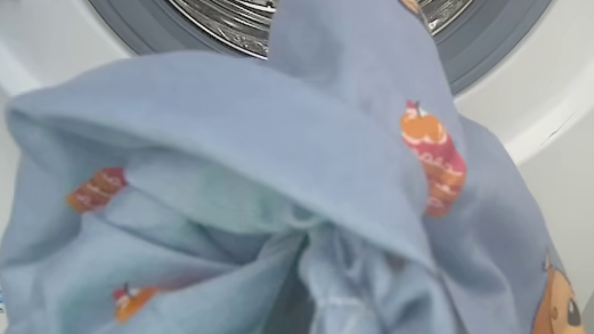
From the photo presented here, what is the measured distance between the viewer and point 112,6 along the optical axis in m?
0.356

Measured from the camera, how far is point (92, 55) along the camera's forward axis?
373mm

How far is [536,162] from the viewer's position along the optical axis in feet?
1.370

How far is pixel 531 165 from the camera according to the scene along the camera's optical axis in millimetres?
419

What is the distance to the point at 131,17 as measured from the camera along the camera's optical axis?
363 mm

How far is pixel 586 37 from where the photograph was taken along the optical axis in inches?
14.44

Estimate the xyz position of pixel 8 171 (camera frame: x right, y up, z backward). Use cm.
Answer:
(-19.7, -0.2, -41.7)

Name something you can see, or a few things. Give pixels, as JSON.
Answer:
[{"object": "blue garment", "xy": [332, 117]}]

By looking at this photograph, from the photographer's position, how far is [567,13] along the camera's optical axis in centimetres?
35.7

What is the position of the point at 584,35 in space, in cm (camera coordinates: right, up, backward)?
(19.8, 9.1, -36.6)

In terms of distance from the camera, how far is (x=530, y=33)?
1.211 feet
